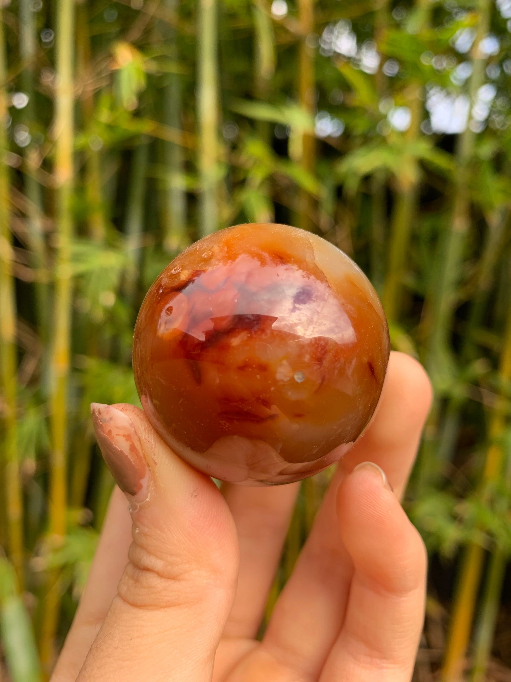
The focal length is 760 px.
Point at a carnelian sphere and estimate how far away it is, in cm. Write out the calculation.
Location: (260, 353)
Edges: (222, 480), (298, 230)
Size in the image = sqrt((298 - 222)^2 + (480 - 230)^2) = 261 px
Actual size ≈ 5.0 cm
Distance = focal length * actual size / size in the image = 760 * 5.0 / 261 = 14.6 cm
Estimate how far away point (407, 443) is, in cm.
19.5
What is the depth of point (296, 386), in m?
0.144
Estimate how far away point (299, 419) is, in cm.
14.5
